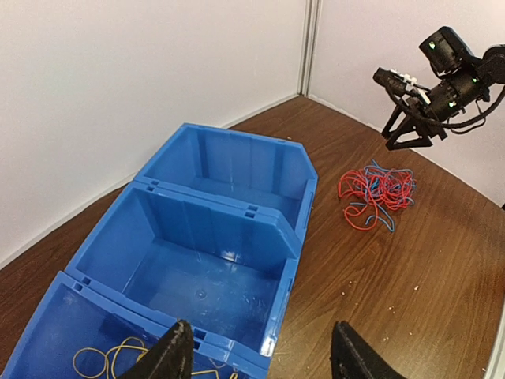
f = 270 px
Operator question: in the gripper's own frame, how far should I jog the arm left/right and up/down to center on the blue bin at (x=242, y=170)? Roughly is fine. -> Left: 3 cm; down: 6 cm
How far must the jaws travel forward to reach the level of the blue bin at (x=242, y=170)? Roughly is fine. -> Approx. 37 cm
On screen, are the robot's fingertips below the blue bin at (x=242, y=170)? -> Yes
